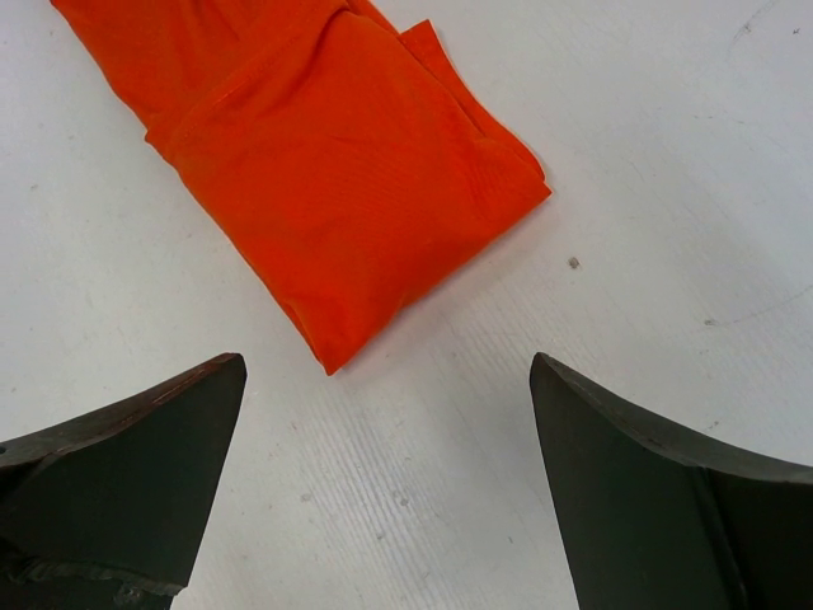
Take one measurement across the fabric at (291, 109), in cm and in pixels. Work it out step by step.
True size ≈ 15.4 cm
Endpoints: (189, 189), (394, 30)
Size in the image = sqrt((394 - 189)^2 + (189 - 30)^2) = 259 px
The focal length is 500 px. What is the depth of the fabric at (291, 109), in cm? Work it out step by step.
Distance from the camera = focal length * true size / size in the image = 500 * 15.4 / 259 = 29.7 cm
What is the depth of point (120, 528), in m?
0.087
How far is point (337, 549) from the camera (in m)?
0.270
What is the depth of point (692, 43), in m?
0.277
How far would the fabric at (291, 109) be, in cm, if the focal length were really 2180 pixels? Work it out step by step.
Distance from the camera = focal length * true size / size in the image = 2180 * 15.4 / 259 = 129.6 cm
